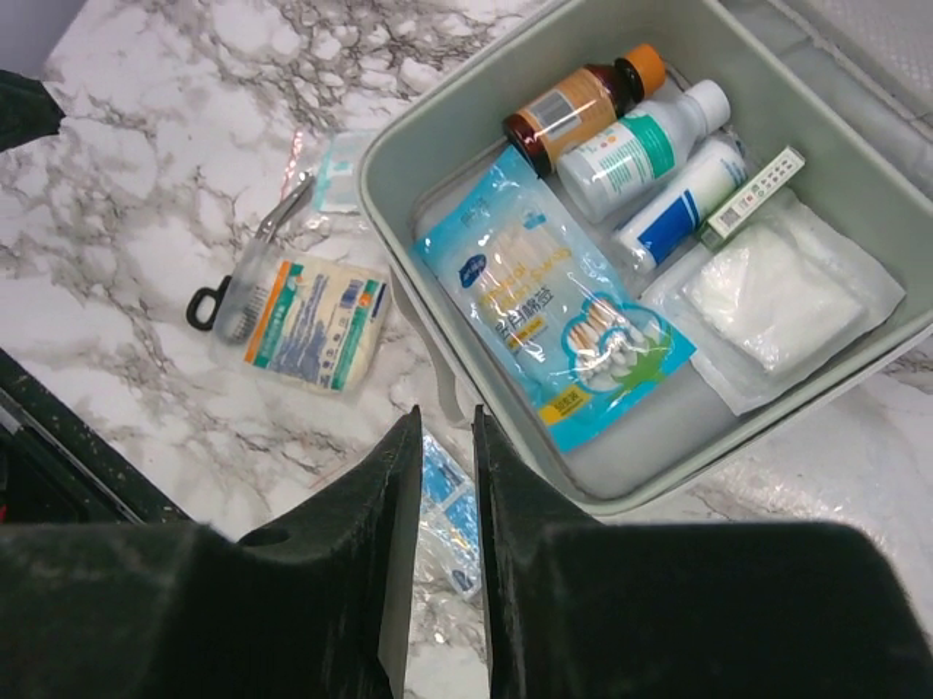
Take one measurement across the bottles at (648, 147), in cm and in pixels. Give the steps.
Real span ≈ 4.4 cm
Edges: (627, 115), (669, 178)
Span in pixels = sqrt((669 - 627)^2 + (178 - 115)^2) = 76 px
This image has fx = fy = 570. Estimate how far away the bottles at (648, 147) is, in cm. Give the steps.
Depth = focal length * real span / span in pixels = 570 * 4.4 / 76 = 33.0 cm
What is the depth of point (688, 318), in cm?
33.2
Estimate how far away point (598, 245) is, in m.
0.350
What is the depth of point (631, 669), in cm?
3.2
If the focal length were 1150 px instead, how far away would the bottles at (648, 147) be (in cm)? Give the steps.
Depth = focal length * real span / span in pixels = 1150 * 4.4 / 76 = 66.6 cm
